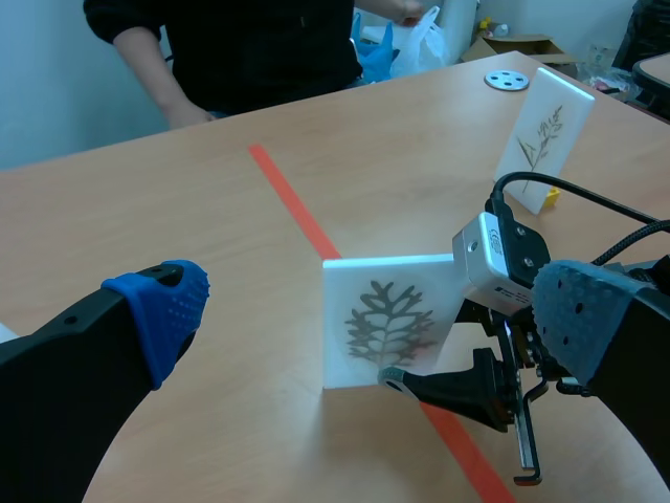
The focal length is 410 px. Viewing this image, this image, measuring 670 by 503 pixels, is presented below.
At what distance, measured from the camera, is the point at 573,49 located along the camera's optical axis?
2.128 m

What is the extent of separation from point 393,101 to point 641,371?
0.644 m

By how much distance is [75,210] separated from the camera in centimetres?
48.2

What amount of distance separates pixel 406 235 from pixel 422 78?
397 millimetres

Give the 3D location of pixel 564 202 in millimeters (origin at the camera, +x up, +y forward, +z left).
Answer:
(70, 499, -276)

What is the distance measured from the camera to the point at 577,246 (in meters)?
0.449

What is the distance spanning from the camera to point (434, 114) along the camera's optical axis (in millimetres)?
635

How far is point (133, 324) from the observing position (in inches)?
3.39

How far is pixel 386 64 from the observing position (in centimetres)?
176.3

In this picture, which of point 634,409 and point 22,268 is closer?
point 634,409

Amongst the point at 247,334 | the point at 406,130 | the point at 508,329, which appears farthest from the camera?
the point at 406,130

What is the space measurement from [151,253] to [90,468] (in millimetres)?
395

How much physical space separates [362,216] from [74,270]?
1.021ft

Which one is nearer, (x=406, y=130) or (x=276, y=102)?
(x=406, y=130)

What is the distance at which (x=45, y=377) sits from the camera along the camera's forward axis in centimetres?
6.6

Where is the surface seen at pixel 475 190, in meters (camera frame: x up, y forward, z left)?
(0.087, 0.513, -0.171)

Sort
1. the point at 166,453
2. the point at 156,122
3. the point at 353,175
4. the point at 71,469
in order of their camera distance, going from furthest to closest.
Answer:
the point at 156,122
the point at 353,175
the point at 166,453
the point at 71,469

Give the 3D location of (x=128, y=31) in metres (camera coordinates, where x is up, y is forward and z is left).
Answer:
(0.408, 0.728, 0.376)

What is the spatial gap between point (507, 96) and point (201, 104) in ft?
1.992

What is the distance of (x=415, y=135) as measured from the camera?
23.34 inches

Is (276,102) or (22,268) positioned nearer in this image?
(22,268)

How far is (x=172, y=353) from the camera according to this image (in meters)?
0.099

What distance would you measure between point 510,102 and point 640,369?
2.242 feet
